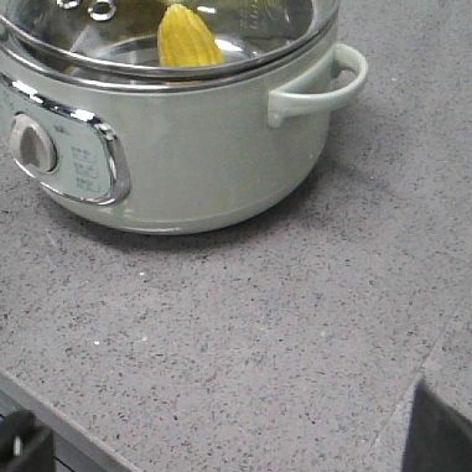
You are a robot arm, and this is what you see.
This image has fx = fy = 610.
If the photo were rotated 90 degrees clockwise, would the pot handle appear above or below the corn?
below
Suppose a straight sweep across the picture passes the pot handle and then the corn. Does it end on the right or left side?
left
